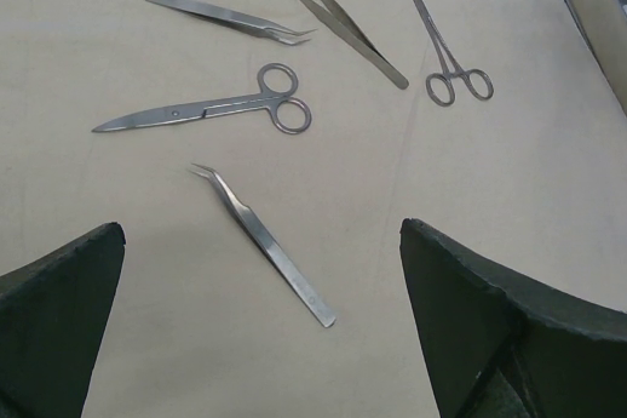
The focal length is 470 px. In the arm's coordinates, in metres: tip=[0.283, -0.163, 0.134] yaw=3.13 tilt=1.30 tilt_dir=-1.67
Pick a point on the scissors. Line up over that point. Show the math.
Scissors: at (269, 99)
Where the gripper would land: (202, 289)
Gap right in the image ≈ 0.035 m
Gap up in the image ≈ 0.122 m
Image right, in the arm's axes = (cos(yaw), sin(yaw)) = (cos(3.13), sin(3.13)) = (-1.000, 0.012)
Image up, in the arm's axes = (-sin(yaw), cos(yaw)) = (-0.012, -1.000)
Move = gap right * image right + gap up * image up = 0.035 * (-1.000, 0.012) + 0.122 * (-0.012, -1.000) = (-0.036, -0.122) m
New position = tip + move = (0.283, -0.163) + (-0.036, -0.122) = (0.247, -0.285) m
Distance to move = sqrt((-0.036)^2 + (-0.122)^2) = 0.127 m
Already lined up (within 0.02 m)? 0.127 >= 0.02, so no
